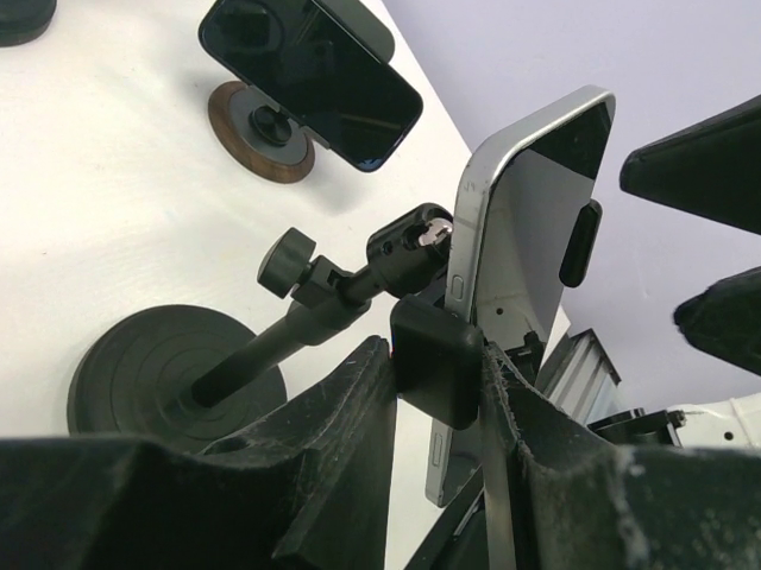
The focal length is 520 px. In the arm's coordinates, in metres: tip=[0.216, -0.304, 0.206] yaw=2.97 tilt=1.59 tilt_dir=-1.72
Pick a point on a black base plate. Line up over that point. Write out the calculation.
Black base plate: pixel (171, 341)
Going straight down, the gripper lands at: (437, 347)
Gap right in the image ≈ -0.023 m
Gap up in the image ≈ 0.076 m
Image right, in the arm's axes = (cos(yaw), sin(yaw)) = (cos(2.97), sin(2.97)) = (-0.985, 0.171)
Image up, in the arm's axes = (-sin(yaw), cos(yaw)) = (-0.171, -0.985)
Move = gap right × image right + gap up × image up = -0.023 × (-0.985, 0.171) + 0.076 × (-0.171, -0.985) = (0.010, -0.079) m
Target = tip + move = (0.216, -0.304) + (0.010, -0.079) = (0.226, -0.383) m
Distance to move = √(0.010² + (-0.079)²) = 0.080 m
Already lined up (within 0.02 m)? 0.080 ≥ 0.02, so no
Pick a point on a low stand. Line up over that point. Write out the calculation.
Low stand: pixel (178, 379)
Going straight down, the gripper lands at: (437, 347)
Gap right in the image ≈ -0.012 m
Gap up in the image ≈ 0.057 m, after correcting for the viewing angle (in raw pixels, the point is below the landing spot)
Image right, in the arm's axes = (cos(yaw), sin(yaw)) = (cos(2.97), sin(2.97)) = (-0.985, 0.171)
Image up, in the arm's axes = (-sin(yaw), cos(yaw)) = (-0.171, -0.985)
Move = gap right × image right + gap up × image up = -0.012 × (-0.985, 0.171) + 0.057 × (-0.171, -0.985) = (0.002, -0.058) m
Target = tip + move = (0.216, -0.304) + (0.002, -0.058) = (0.218, -0.362) m
Distance to move = √(0.002² + (-0.058)²) = 0.058 m
Already lined up (within 0.02 m)? 0.058 ≥ 0.02, so no
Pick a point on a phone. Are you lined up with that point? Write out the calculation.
Phone: pixel (281, 42)
Going straight down, the gripper lands at: (437, 347)
Gap right in the image ≈ -0.057 m
Gap up in the image ≈ 0.265 m
Image right, in the arm's axes = (cos(yaw), sin(yaw)) = (cos(2.97), sin(2.97)) = (-0.985, 0.171)
Image up, in the arm's axes = (-sin(yaw), cos(yaw)) = (-0.171, -0.985)
Move = gap right × image right + gap up × image up = -0.057 × (-0.985, 0.171) + 0.265 × (-0.171, -0.985) = (0.011, -0.271) m
Target = tip + move = (0.216, -0.304) + (0.011, -0.271) = (0.227, -0.575) m
Distance to move = √(0.011² + (-0.271)²) = 0.271 m
Lined up (within 0.02 m)? 0.271 ≥ 0.02, so no
